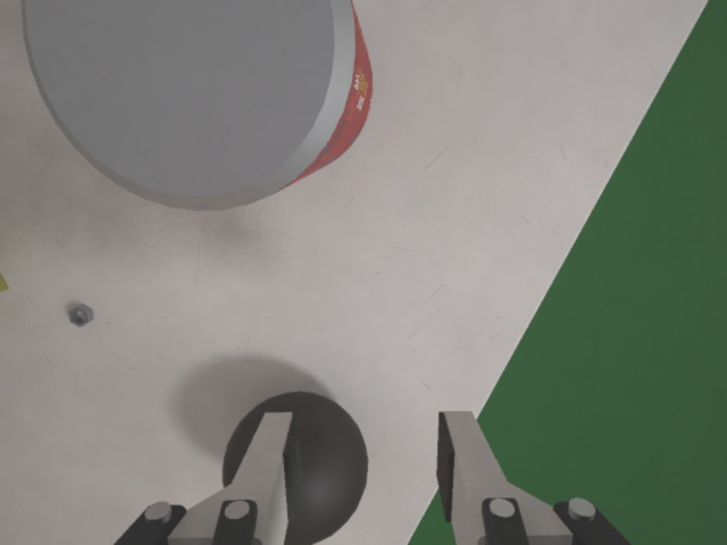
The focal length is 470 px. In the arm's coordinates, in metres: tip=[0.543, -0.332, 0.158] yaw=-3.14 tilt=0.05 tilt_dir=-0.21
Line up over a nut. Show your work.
Nut: at (77, 319)
Going straight down, the gripper lands at: (378, 305)
Offset right in the image ≈ -0.152 m
Offset up in the image ≈ -0.009 m
Image right, in the arm's axes = (cos(yaw), sin(yaw)) = (cos(-3.14), sin(-3.14)) = (-1.000, -0.002)
Image up, in the arm's axes = (-sin(yaw), cos(yaw)) = (0.002, -1.000)
Move = offset right * image right + offset up * image up = -0.152 * (-1.000, -0.002) + (-0.009) * (0.002, -1.000) = (0.152, 0.009) m
Target = tip + move = (0.543, -0.332) + (0.152, 0.009) = (0.695, -0.323) m
Distance to move = sqrt(0.152^2 + 0.009^2) = 0.152 m
Already lined up (within 0.02 m)? 0.152 >= 0.02, so no
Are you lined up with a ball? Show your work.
Ball: at (322, 462)
Going straight down, the gripper lands at: (378, 305)
Offset right in the image ≈ -0.021 m
Offset up in the image ≈ -0.048 m
Image right, in the arm's axes = (cos(yaw), sin(yaw)) = (cos(-3.14), sin(-3.14)) = (-1.000, -0.002)
Image up, in the arm's axes = (-sin(yaw), cos(yaw)) = (0.002, -1.000)
Move = offset right * image right + offset up * image up = -0.021 * (-1.000, -0.002) + (-0.048) * (0.002, -1.000) = (0.021, 0.048) m
Target = tip + move = (0.543, -0.332) + (0.021, 0.048) = (0.564, -0.284) m
Distance to move = sqrt(0.021^2 + 0.048^2) = 0.052 m
Lined up (within 0.02 m)? 0.052 >= 0.02, so no
